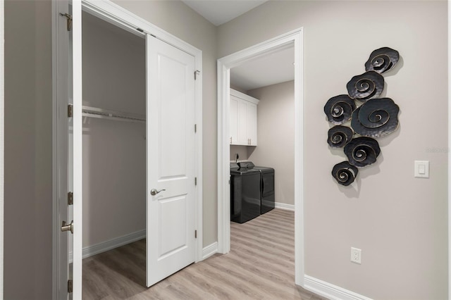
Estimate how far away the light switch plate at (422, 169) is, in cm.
155.3
